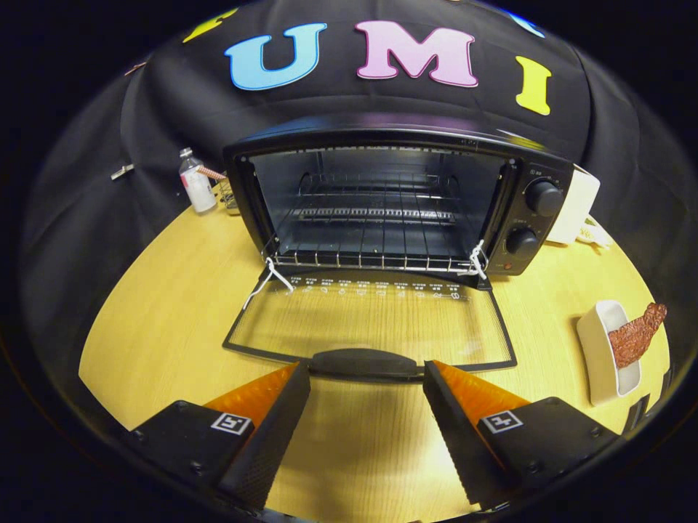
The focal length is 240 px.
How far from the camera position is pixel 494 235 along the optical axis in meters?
0.213

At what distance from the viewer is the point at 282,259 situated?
27.0 centimetres

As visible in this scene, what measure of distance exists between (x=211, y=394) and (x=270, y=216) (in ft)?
0.788

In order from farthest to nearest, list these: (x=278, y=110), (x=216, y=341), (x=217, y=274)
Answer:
(x=278, y=110) → (x=217, y=274) → (x=216, y=341)

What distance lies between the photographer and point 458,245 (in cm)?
28.3

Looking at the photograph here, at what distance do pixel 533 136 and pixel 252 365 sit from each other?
0.993 metres

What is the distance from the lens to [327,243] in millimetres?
321

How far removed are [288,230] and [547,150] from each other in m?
0.329

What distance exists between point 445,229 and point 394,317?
0.539 feet

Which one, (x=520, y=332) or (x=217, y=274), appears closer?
(x=520, y=332)

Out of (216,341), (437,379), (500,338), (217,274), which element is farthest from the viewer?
(217,274)

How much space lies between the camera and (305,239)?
1.079ft

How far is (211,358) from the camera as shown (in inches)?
8.72

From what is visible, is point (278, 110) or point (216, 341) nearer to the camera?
point (216, 341)

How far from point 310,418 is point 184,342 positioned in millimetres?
199

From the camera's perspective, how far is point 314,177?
40.7 cm

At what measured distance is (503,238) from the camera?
0.691 ft

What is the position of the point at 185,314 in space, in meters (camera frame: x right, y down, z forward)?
(-0.237, 0.083, 0.274)

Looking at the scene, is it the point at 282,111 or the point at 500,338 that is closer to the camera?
the point at 500,338

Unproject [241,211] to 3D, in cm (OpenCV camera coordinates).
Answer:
(-12.1, -6.5, 24.4)

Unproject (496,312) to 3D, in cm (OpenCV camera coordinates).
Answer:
(16.7, 6.6, 22.9)

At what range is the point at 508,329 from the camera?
211 mm

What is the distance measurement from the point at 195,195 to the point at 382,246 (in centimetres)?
45.7
